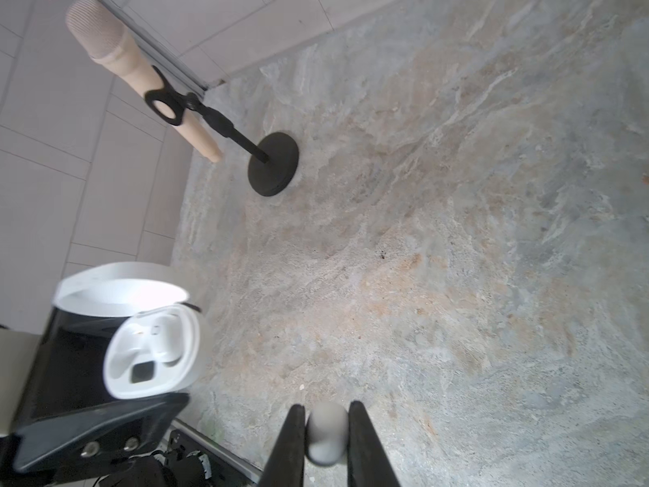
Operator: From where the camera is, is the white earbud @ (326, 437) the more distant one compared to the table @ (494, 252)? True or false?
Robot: False
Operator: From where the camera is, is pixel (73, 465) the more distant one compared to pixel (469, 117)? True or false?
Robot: False
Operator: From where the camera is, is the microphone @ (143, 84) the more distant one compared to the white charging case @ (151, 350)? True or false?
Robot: True
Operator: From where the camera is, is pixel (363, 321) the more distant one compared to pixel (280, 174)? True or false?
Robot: False
